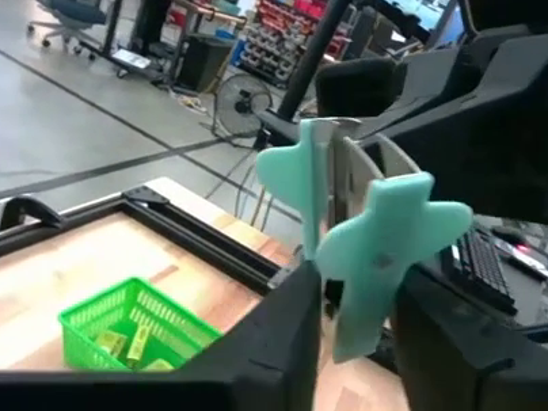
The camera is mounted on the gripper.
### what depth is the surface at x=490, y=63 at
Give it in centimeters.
The camera is 14.0 centimeters from the surface at x=490, y=63.

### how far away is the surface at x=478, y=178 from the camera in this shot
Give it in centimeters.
Approximately 13.2 centimeters.

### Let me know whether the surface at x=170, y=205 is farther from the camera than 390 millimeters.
yep

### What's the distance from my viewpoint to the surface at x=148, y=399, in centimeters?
Roughly 3.7 centimeters.

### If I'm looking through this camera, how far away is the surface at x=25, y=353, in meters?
0.480 meters or so.

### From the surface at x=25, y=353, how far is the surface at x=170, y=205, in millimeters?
380 millimeters

